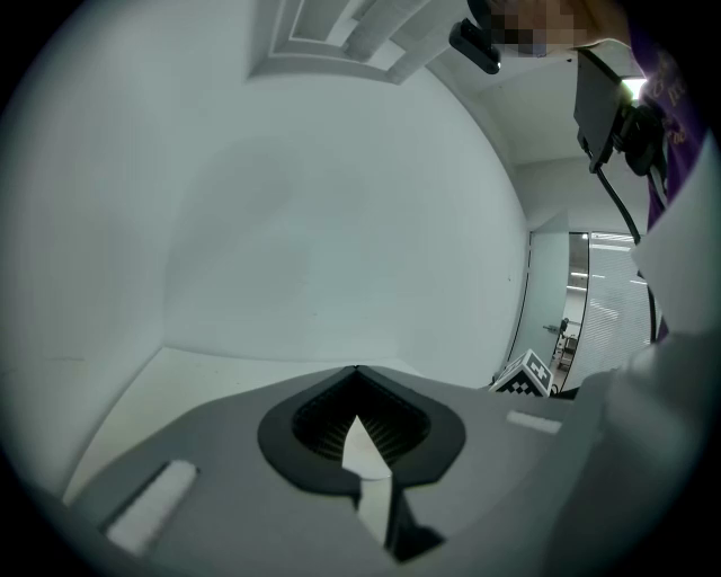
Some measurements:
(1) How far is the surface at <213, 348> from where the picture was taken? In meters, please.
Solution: 0.343 meters
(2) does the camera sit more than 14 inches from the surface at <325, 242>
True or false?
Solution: True
